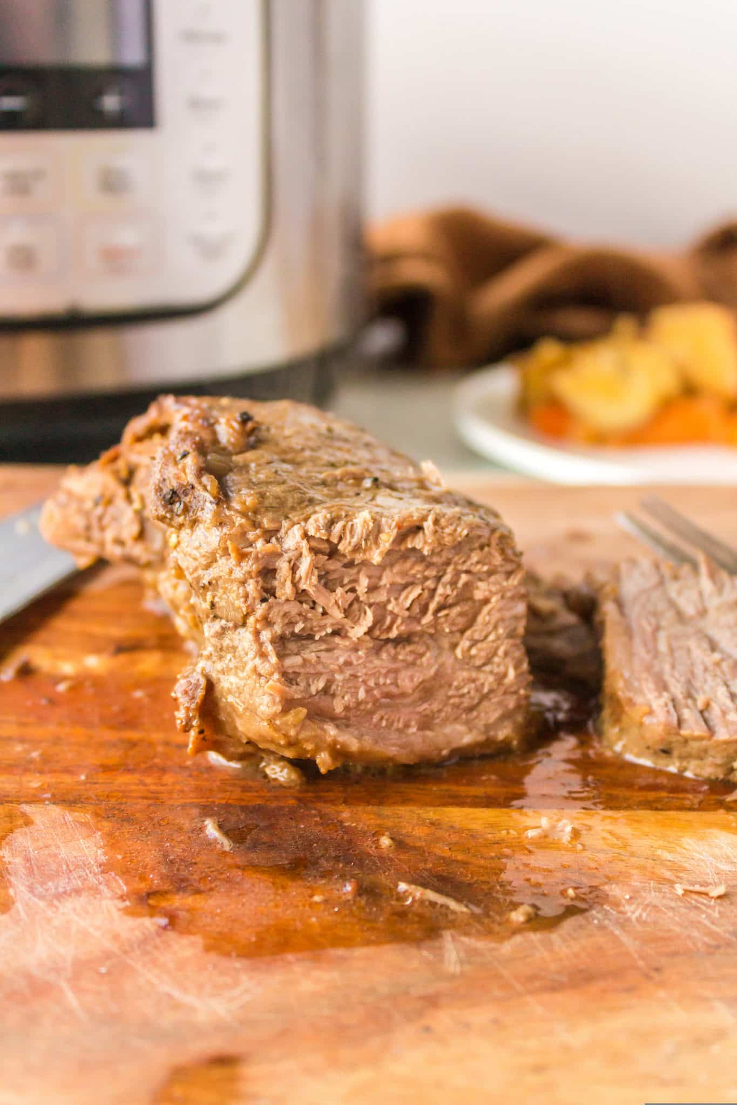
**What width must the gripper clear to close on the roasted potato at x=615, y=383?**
1.4 inches.

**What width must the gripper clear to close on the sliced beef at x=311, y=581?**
3.4 inches.

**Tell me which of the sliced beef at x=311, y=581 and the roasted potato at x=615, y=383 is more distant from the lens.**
The roasted potato.

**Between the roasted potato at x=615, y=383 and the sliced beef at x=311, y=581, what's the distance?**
11.1 inches.

